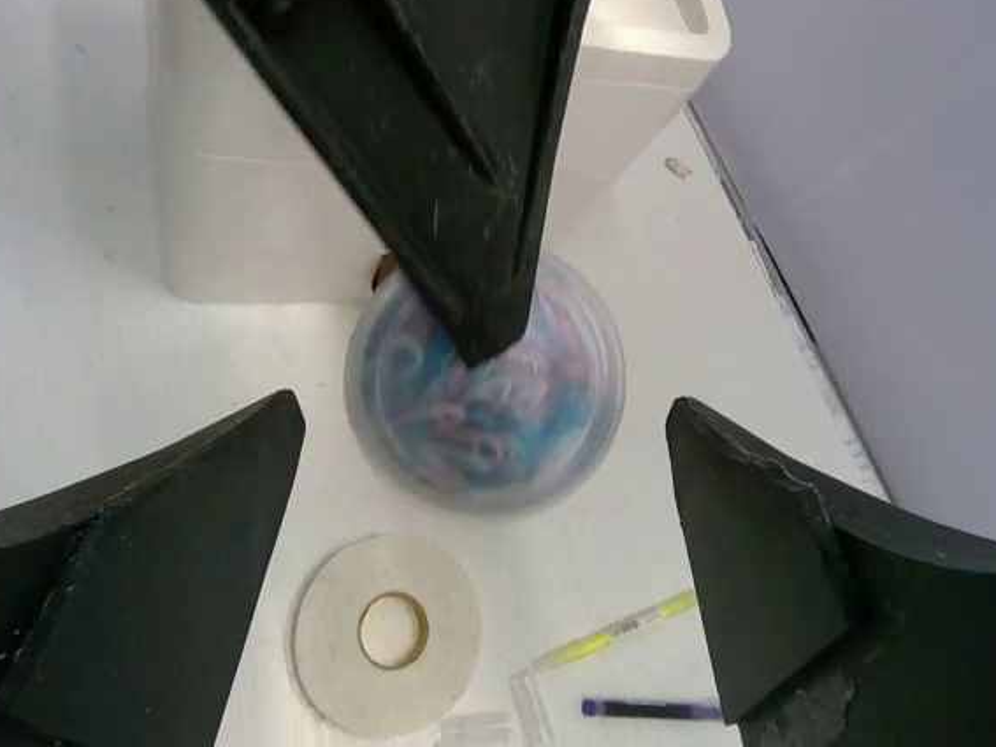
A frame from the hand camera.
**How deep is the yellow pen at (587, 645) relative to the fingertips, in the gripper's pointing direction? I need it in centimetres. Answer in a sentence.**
Ignoring sideways offset, the yellow pen at (587, 645) is ahead of the fingertips along the gripper's axis by 4.4cm.

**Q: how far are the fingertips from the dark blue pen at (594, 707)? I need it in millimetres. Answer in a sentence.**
From the end effector fingertips to the dark blue pen at (594, 707) it is 361mm.

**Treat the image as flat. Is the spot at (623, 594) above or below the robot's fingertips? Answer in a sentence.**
The spot at (623, 594) appears below the robot's fingertips in the image.

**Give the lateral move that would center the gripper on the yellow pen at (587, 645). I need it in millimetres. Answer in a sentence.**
The lateral move that lines the hand up with the yellow pen at (587, 645) is 56mm to the right.

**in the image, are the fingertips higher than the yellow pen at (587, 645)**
Yes.

